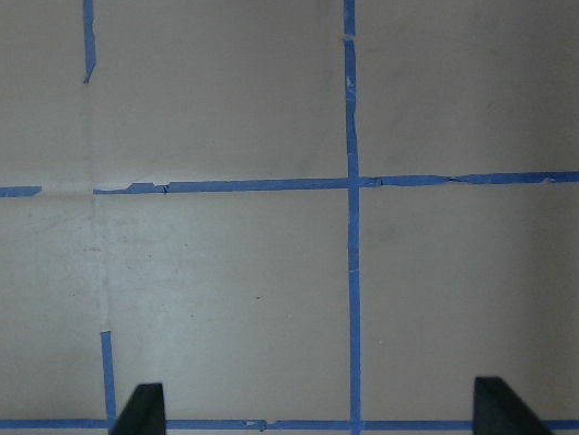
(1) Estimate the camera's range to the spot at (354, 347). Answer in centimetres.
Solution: Roughly 50 cm.
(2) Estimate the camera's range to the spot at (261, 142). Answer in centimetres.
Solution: Roughly 48 cm.
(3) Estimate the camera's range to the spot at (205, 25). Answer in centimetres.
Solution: Roughly 47 cm.
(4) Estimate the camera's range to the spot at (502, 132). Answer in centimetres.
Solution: Roughly 47 cm.
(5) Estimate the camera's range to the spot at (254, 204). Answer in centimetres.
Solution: Roughly 49 cm.
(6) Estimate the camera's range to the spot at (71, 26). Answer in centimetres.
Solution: Roughly 47 cm.
